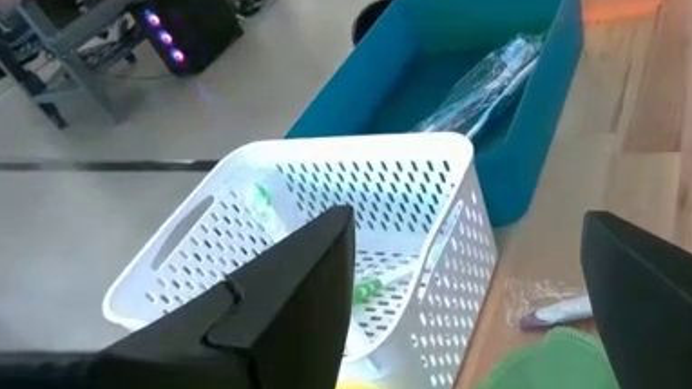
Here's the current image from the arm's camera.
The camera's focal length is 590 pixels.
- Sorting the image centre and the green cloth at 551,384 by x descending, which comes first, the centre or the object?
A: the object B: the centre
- A
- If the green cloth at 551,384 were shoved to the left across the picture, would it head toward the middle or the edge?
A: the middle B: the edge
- A
